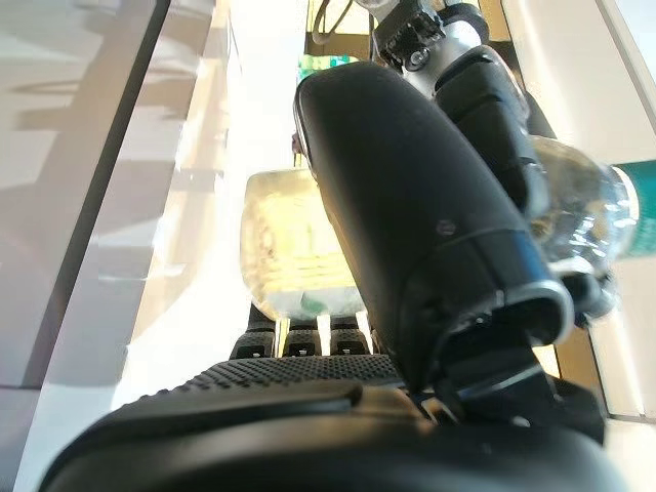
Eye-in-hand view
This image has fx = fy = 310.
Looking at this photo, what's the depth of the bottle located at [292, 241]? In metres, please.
0.115 m
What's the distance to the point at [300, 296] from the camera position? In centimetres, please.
11.4 cm
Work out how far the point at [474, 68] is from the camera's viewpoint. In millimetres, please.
108 mm
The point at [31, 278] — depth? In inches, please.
8.2 in
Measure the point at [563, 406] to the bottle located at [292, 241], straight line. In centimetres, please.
8.7 cm
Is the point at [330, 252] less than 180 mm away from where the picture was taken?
yes
